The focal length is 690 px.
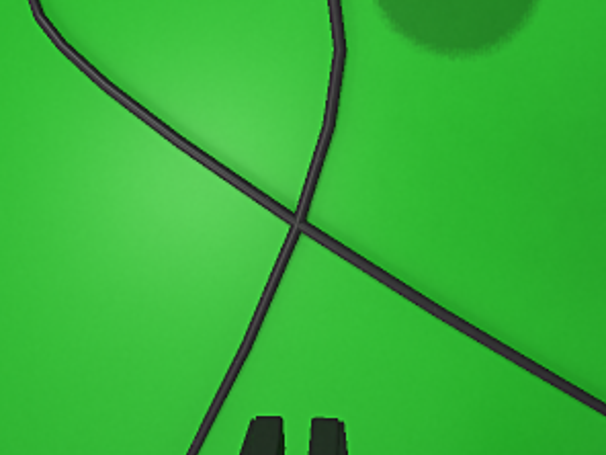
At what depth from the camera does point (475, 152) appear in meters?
0.26

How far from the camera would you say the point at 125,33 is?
10.55 inches

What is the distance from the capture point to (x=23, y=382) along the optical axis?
332 millimetres

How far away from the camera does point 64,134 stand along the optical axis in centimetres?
28.6

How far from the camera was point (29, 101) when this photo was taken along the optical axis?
11.22 inches
